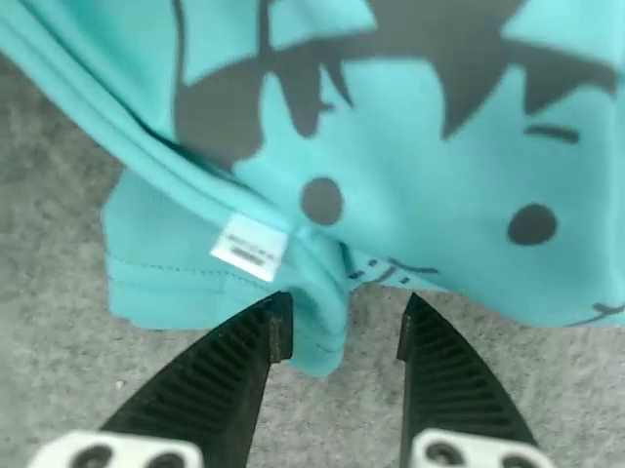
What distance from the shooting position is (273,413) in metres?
0.170

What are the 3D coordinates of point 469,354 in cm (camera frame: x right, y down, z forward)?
(3.4, 2.8, 10.3)

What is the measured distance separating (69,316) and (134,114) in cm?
7.8

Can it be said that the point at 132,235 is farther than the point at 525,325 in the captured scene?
No

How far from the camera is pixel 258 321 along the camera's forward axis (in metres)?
0.118

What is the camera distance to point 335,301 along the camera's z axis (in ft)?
0.421

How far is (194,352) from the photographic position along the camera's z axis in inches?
3.97

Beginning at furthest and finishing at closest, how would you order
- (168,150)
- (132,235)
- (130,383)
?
(130,383) > (132,235) > (168,150)

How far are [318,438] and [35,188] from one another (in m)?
0.135

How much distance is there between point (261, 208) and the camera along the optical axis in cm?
11.9

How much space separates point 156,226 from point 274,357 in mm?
52

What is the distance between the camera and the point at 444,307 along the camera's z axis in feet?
0.519

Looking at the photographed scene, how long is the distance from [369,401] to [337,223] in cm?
8.6

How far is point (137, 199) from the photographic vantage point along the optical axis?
0.132 meters

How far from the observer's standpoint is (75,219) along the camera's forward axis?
13.6 cm

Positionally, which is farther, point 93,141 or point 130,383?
point 130,383

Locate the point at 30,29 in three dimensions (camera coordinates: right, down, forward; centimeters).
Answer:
(-7.1, -5.0, 10.7)
